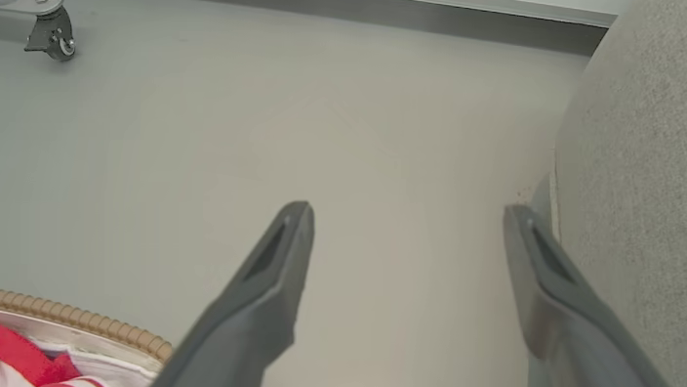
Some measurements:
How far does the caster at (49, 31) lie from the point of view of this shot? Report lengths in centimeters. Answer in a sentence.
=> The camera is separated from the caster at (49, 31) by 66.0 cm.
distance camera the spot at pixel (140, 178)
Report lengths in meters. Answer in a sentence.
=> The depth of the spot at pixel (140, 178) is 0.575 m.
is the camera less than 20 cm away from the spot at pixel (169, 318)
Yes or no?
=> No
